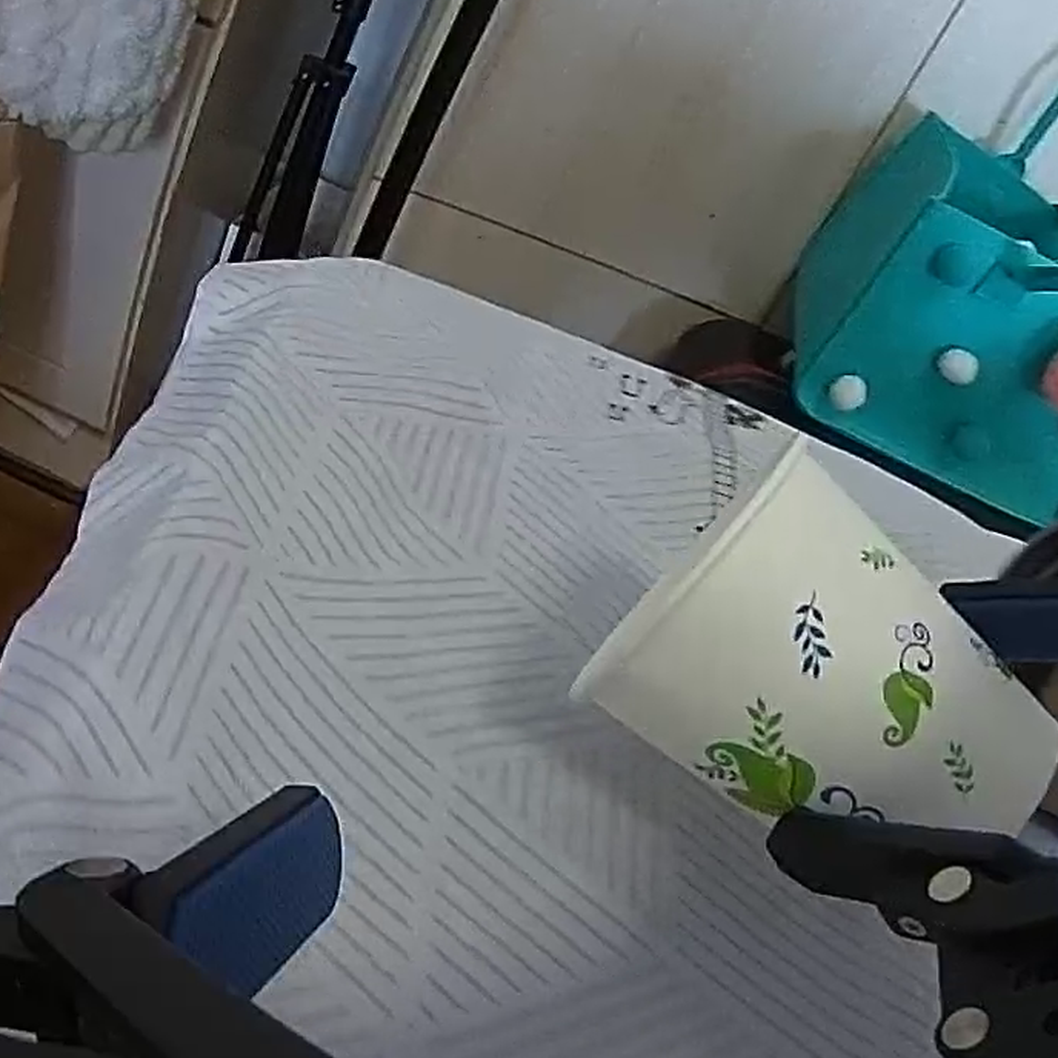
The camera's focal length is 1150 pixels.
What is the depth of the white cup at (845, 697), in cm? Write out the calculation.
Actual span ≈ 5.3 cm
Edge pixels: (742, 803), (941, 600)
Span in pixels = sqrt((941 - 742)^2 + (803 - 600)^2) = 284 px
Depth = focal length * actual span / span in pixels = 1150 * 5.3 / 284 = 21.5 cm
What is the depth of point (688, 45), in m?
0.807
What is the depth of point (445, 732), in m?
0.232
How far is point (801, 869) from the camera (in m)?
0.192
